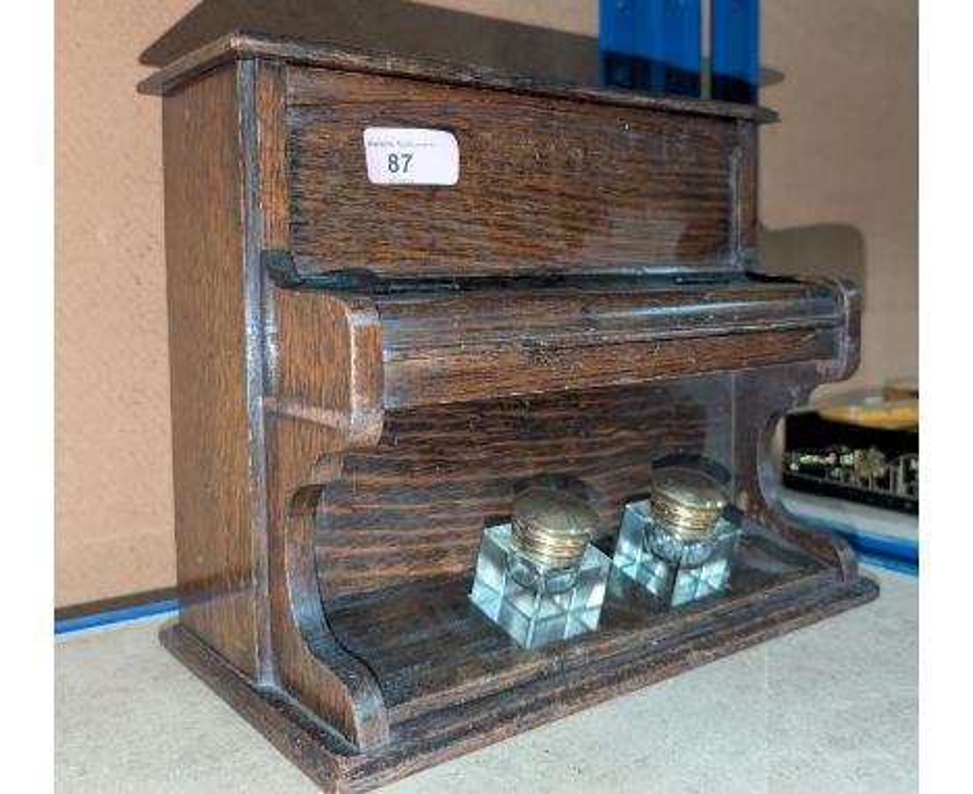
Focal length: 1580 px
In the real scene, the hinged wooden lid located at (414, 69) and the carved scroll bracket located at (298, 477) are separated by 154 mm, point to point.
The scene depth at the hinged wooden lid located at (414, 69) is 575 mm.
In the real scene, the brass inkwell lid located at (551, 526) and the glass inkwell located at (541, 570) are separated by 17 mm, point to point.
From where the picture was taken, the carved scroll bracket located at (298, 477) is about 545 mm away.
From the viewpoint of this photo, the surface at (495, 539) is 619 mm away.
The straight-line distance between the surface at (843, 651) and the surface at (799, 666) is 25 mm.
Relative to the camera, the glass inkwell located at (541, 570) sits at a depth of 592 mm.
From the viewpoint of this photo, the brass inkwell lid located at (551, 526) is 589 mm away.
